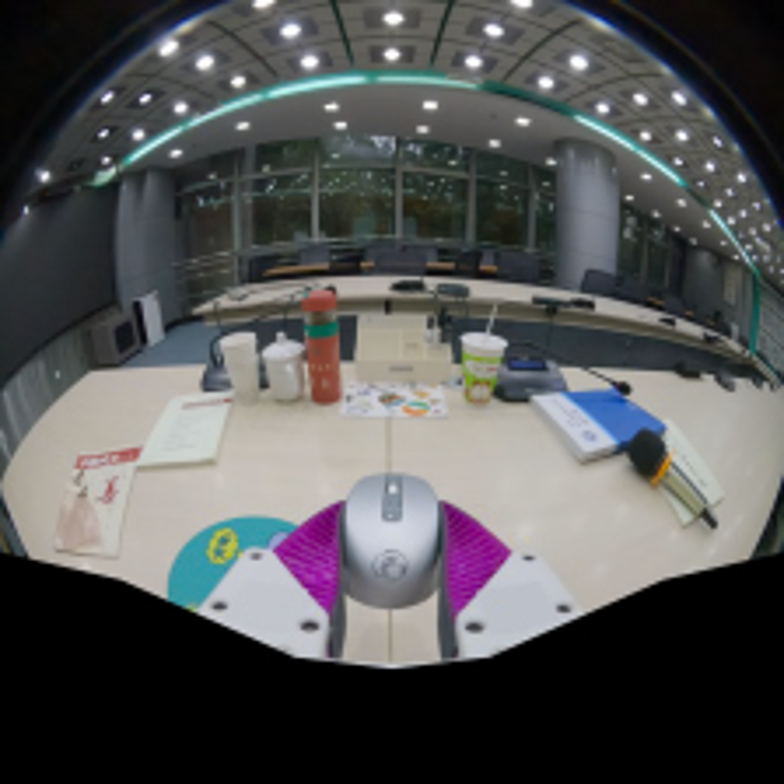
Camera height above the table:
32.0cm
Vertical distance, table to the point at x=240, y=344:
13.3cm
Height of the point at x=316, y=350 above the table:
11.4cm
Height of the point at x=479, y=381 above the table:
5.9cm
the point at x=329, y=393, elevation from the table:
2.3cm
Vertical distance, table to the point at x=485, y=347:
12.9cm
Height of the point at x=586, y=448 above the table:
2.6cm
